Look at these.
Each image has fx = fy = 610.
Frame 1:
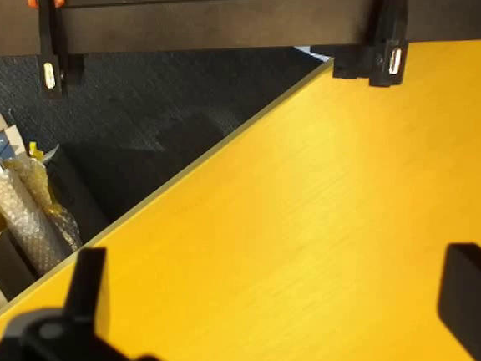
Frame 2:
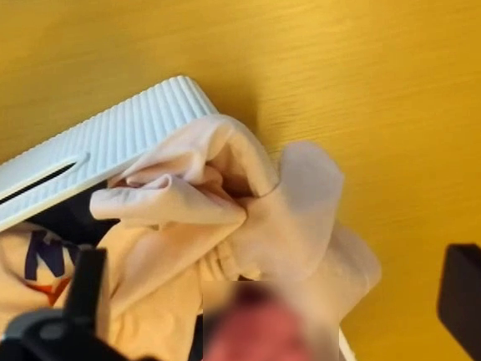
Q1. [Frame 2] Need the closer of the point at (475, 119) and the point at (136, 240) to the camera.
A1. The closer one is the point at (136, 240).

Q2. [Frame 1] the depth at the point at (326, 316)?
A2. Estimated at 707 mm.

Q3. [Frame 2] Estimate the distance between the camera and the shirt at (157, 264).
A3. Estimated at 361 mm.

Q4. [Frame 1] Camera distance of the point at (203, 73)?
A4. Roughly 1378 mm.

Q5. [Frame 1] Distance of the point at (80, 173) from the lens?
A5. Somewhere near 1420 mm.

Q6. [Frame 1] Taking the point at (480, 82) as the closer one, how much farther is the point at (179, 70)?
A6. That's about 724 mm.

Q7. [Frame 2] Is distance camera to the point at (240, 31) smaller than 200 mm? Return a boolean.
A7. false

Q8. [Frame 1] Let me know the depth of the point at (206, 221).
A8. The camera is 659 mm from the point at (206, 221).

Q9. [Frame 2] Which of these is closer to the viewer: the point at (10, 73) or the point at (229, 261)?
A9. Pretty sure it's the point at (229, 261).

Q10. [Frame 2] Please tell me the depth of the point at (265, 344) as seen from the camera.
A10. It's roughly 483 mm from the lens.

